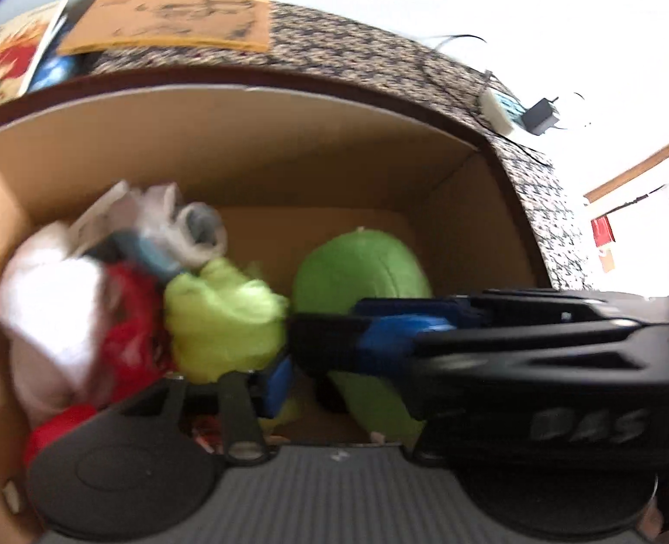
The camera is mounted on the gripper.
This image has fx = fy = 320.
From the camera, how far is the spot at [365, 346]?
The camera sees the spot at [365, 346] at a depth of 8.9cm.

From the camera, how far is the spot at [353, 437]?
The camera sees the spot at [353, 437] at a depth of 19.5cm.

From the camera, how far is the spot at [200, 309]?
The camera sees the spot at [200, 309] at a depth of 12.9cm.

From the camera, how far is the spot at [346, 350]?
The camera sees the spot at [346, 350] at a depth of 9.4cm.

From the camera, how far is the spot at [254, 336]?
The camera sees the spot at [254, 336] at a depth of 13.4cm.

